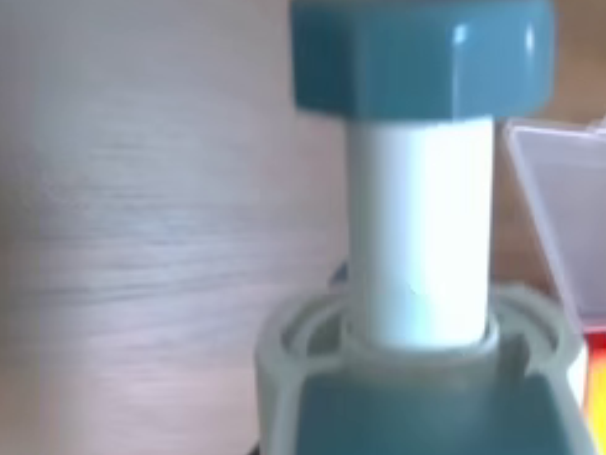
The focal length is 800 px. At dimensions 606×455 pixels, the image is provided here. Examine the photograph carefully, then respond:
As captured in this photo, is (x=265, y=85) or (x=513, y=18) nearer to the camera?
(x=513, y=18)

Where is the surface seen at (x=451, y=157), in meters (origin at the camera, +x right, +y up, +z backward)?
(0.014, 0.007, -0.074)

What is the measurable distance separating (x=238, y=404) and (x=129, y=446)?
0.04m

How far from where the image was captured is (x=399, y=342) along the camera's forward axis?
80 millimetres

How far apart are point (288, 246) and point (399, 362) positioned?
0.21 m

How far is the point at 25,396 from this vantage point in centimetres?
25.2

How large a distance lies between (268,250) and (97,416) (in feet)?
0.25

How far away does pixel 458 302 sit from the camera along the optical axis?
7.8 cm

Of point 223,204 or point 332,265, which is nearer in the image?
point 223,204

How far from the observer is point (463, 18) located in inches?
2.69

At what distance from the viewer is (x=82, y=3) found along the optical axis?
0.814ft

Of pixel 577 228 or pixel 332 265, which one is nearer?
pixel 332 265

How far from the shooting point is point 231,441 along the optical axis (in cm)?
28.2

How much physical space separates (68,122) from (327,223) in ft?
0.31

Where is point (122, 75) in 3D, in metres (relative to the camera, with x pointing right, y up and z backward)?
(-0.055, 0.048, -0.255)

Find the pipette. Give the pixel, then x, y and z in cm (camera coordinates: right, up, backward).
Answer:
(419,357), at (1.2, -1.3, -8.0)

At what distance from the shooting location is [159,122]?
10.28 inches

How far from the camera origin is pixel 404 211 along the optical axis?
0.07 m
